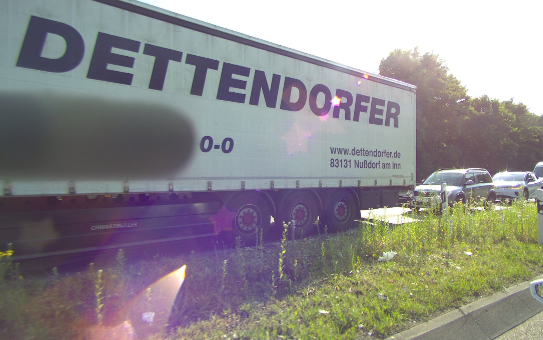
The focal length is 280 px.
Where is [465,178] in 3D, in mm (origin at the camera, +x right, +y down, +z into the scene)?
(7016, 231, 10150)

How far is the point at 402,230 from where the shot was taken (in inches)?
201

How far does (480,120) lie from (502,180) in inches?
1165

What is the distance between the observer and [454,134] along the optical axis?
39077 millimetres

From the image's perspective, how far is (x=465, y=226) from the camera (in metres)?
5.92

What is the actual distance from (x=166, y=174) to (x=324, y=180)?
3541mm

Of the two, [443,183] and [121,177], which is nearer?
[121,177]

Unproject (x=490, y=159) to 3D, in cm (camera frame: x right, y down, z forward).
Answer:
(3348, -194, 4302)

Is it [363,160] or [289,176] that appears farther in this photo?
[363,160]

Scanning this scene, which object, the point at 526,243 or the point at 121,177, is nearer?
the point at 121,177

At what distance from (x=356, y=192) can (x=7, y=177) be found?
6673 mm

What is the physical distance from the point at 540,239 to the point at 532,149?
6952cm

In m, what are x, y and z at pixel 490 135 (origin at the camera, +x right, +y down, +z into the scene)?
(29.89, -4.90, 38.30)

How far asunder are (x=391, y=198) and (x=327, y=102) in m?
3.43

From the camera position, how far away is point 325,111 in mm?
6524

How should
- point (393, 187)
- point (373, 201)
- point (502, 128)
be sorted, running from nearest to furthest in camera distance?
point (373, 201)
point (393, 187)
point (502, 128)

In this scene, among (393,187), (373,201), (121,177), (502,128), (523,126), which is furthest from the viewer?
(523,126)

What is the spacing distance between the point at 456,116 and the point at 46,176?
3931 centimetres

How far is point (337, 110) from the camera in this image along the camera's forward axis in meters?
6.70

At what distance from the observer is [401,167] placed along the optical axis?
8.19 meters

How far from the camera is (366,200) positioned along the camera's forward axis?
7358 millimetres

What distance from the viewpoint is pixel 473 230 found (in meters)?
5.75

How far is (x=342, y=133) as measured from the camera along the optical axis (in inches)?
268
